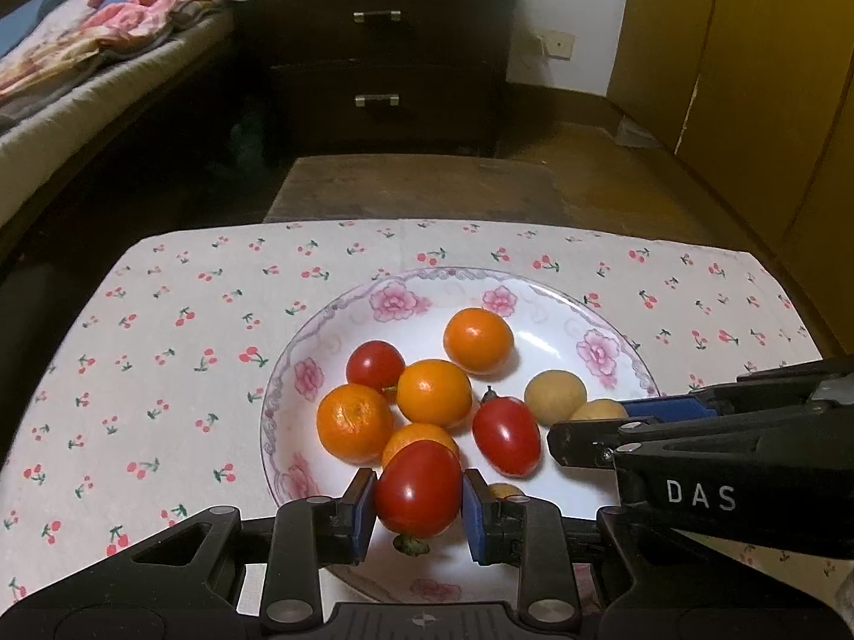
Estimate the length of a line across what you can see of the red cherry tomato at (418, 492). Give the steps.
Actual size ~ 3.3 cm
Edge pixels: (412, 536), (426, 441)
Size in pixels = sqrt((426 - 412)**2 + (536 - 441)**2) = 96 px
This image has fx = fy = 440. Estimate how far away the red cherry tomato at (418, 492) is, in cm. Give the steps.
Depth = focal length * actual size / size in pixels = 440 * 3.3 / 96 = 15.1 cm
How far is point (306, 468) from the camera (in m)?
0.18
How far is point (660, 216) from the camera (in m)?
0.89
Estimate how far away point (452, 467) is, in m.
0.15
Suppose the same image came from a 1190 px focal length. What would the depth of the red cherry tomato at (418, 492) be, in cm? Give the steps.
Depth = focal length * actual size / size in pixels = 1190 * 3.3 / 96 = 40.9 cm
